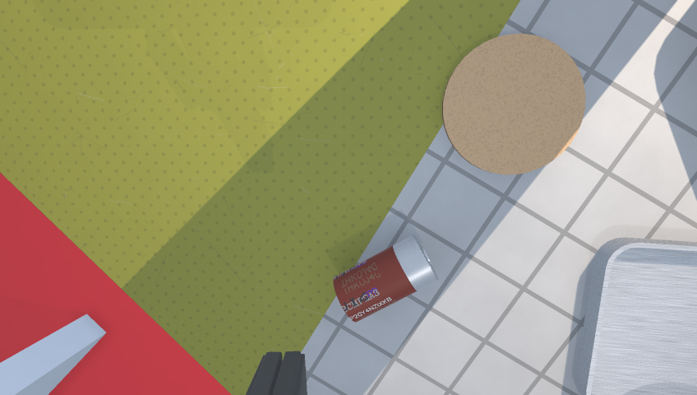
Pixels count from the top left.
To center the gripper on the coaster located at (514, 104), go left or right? right
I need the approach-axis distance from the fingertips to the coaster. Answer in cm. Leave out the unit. 11.0
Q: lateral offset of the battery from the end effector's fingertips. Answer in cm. 4.6 to the right
